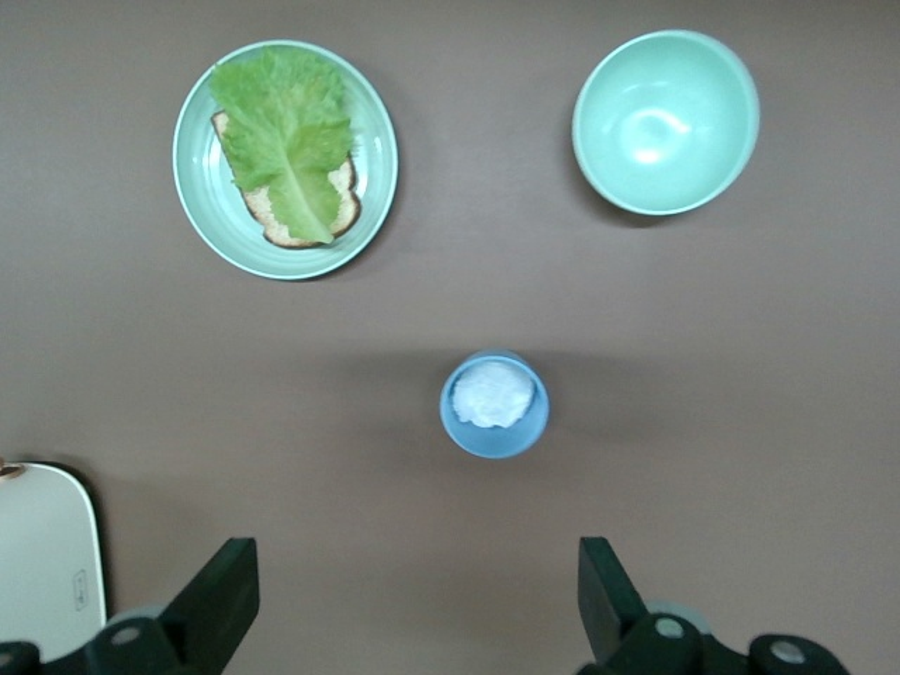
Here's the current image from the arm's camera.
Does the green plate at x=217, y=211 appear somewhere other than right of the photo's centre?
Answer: yes
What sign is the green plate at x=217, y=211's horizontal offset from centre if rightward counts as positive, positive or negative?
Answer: negative
